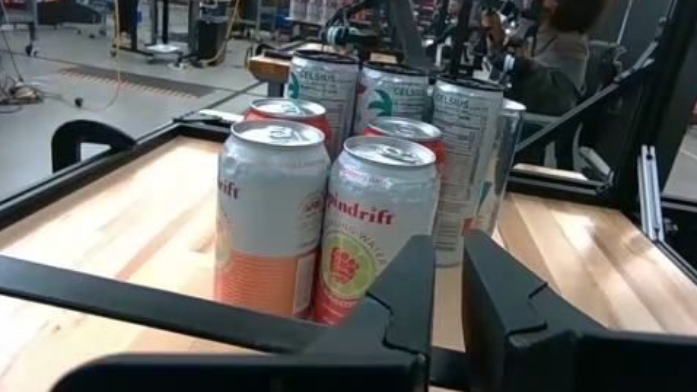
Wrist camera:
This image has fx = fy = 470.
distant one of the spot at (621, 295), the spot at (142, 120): The spot at (142, 120)
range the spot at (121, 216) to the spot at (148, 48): 580.0 centimetres
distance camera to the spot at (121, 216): 50.9 centimetres
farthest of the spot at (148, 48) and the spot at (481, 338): The spot at (148, 48)
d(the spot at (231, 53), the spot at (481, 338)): 640.1 centimetres
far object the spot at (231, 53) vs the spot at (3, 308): The spot at (231, 53)
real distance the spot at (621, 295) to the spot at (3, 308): 54.9 centimetres
